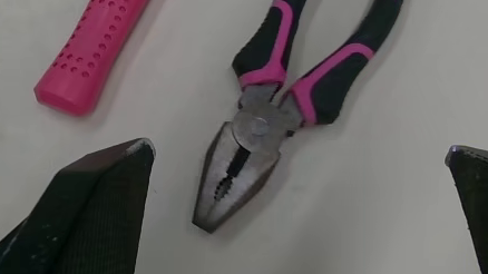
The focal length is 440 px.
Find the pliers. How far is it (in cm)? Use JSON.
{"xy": [243, 153], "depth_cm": 17.1}
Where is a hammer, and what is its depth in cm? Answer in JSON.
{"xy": [70, 86], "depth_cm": 17.2}
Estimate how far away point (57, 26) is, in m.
0.196
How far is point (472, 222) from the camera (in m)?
0.092
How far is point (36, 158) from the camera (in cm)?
17.7
